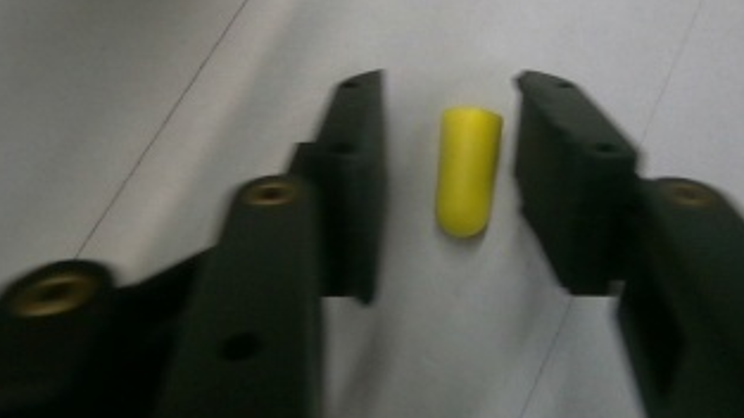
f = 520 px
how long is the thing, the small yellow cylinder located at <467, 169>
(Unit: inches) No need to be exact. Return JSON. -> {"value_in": 1}
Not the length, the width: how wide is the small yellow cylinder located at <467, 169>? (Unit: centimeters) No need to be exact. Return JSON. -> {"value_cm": 1}
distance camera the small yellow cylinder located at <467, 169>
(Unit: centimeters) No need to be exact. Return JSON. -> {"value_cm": 10}
